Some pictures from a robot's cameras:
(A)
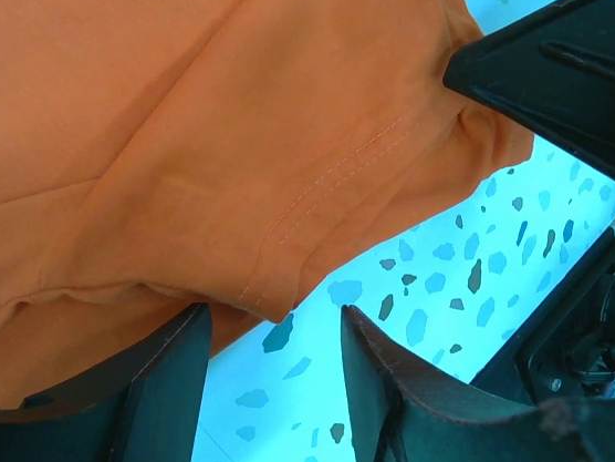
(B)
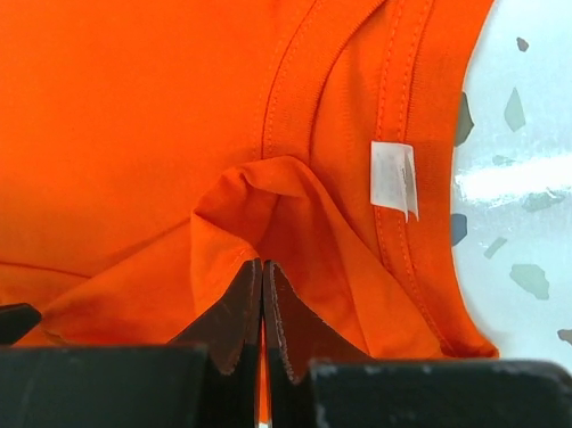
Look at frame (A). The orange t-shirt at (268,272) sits 15.0 cm from the camera.
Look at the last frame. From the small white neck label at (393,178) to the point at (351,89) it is 3.8 cm.
